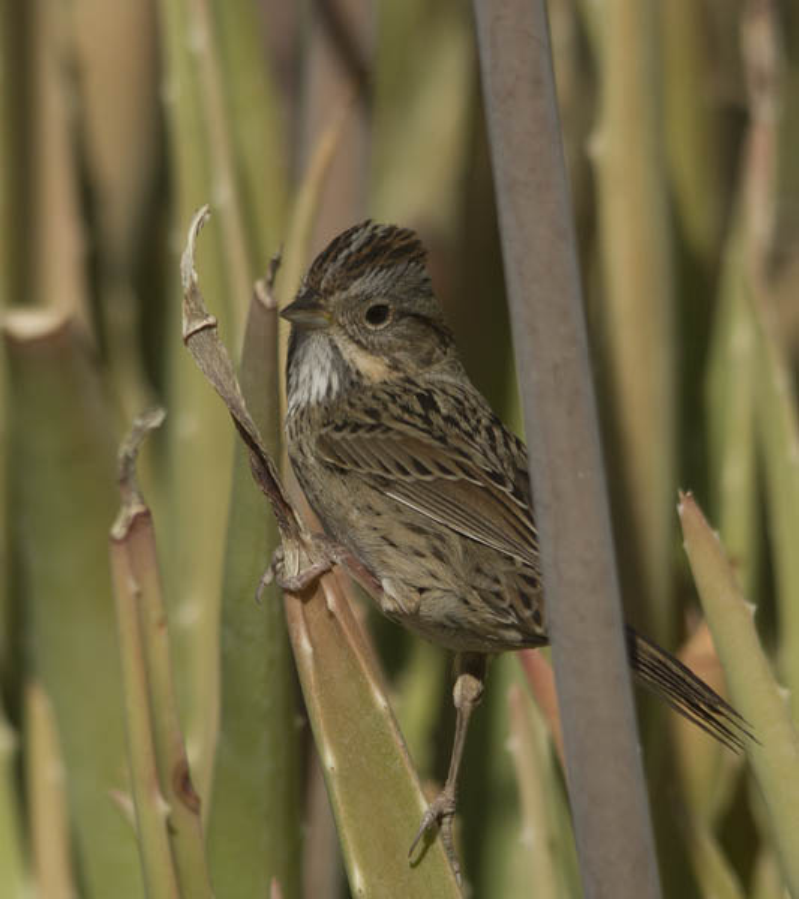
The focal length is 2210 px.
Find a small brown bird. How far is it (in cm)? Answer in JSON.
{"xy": [426, 478], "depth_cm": 47.7}
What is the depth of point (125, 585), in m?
0.380
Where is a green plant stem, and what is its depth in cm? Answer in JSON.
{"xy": [254, 667], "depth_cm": 40.5}
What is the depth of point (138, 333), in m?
0.629
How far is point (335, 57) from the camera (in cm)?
54.5
